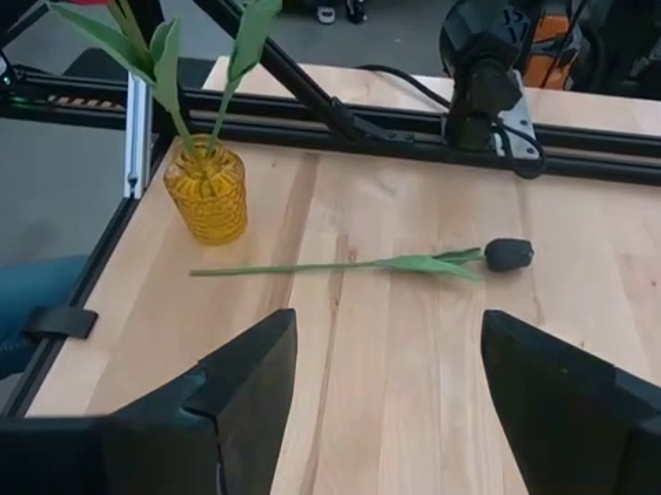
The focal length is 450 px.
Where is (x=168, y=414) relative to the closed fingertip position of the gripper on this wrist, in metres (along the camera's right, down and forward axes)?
(-0.037, 0.003, -0.050)

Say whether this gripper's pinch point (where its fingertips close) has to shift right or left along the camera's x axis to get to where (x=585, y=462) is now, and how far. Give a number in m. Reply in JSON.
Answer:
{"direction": "right", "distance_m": 0.023}

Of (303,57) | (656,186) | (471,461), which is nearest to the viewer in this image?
(471,461)

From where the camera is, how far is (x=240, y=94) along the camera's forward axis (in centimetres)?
58.4

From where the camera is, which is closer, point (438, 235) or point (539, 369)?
point (539, 369)

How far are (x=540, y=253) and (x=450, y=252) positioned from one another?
0.321 ft

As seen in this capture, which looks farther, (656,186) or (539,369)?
(656,186)

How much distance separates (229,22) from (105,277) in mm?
273

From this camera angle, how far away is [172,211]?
0.490 meters

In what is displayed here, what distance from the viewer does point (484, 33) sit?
423 mm

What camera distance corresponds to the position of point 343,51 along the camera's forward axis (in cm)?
227.4

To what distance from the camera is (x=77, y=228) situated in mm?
1518

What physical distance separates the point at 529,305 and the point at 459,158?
0.665ft

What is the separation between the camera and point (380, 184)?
1.692 ft

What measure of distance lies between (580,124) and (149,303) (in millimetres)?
571

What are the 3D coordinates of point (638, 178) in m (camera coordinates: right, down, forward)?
(0.372, -0.084, 0.517)

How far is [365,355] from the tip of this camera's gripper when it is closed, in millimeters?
289

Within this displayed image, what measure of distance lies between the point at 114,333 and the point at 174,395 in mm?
379

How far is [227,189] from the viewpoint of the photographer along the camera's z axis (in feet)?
1.377

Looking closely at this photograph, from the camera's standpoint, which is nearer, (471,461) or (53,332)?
(471,461)

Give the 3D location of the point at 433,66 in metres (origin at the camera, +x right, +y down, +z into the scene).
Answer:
(0.516, -0.906, 2.204)

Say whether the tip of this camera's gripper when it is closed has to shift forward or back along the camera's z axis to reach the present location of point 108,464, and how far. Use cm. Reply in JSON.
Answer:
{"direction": "back", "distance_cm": 7.2}

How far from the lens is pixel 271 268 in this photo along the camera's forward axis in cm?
44.2

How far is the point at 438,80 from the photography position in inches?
25.06

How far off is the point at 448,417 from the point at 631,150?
1.396 ft

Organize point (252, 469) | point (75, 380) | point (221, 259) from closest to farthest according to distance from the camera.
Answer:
1. point (252, 469)
2. point (75, 380)
3. point (221, 259)

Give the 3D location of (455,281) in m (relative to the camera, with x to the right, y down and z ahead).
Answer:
(0.124, 0.033, 0.435)
